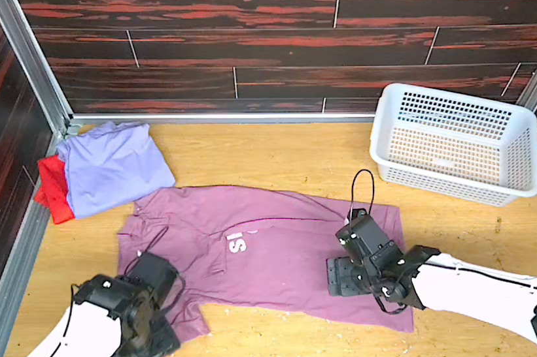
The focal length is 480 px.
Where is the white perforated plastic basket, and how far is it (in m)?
(467, 147), 1.159 m
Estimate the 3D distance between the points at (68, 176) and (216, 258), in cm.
37.2
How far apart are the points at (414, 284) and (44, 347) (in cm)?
44.7
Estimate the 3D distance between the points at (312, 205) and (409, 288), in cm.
41.9
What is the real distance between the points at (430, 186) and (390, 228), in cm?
13.3
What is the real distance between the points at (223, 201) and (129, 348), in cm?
44.6
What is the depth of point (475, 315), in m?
0.57
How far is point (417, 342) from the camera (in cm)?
87.9
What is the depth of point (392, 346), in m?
0.87
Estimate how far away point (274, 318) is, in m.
0.91
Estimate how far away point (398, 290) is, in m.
0.65
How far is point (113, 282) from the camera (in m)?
0.61
